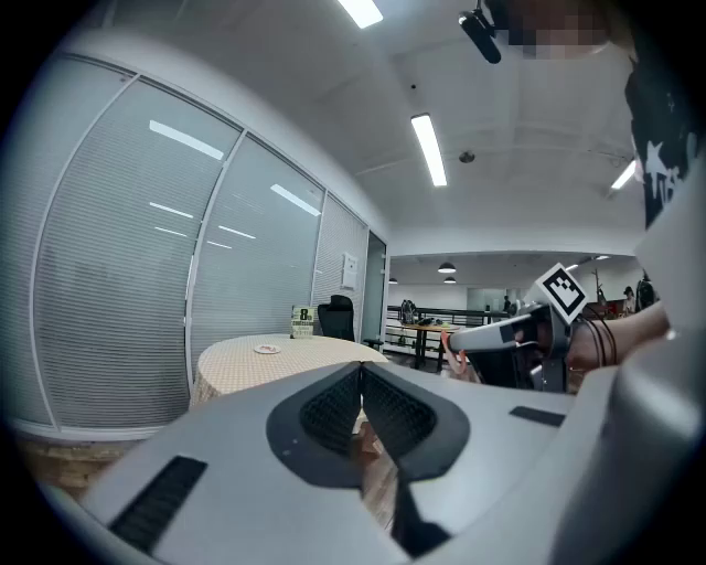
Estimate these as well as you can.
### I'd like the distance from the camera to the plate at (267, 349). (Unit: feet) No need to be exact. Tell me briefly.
I'd estimate 3ft.

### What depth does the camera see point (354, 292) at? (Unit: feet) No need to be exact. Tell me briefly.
Somewhere near 8ft.

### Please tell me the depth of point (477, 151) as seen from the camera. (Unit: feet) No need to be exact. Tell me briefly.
6ft, roughly.

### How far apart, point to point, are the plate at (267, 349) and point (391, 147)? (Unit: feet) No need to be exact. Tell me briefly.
The distance is about 10ft.

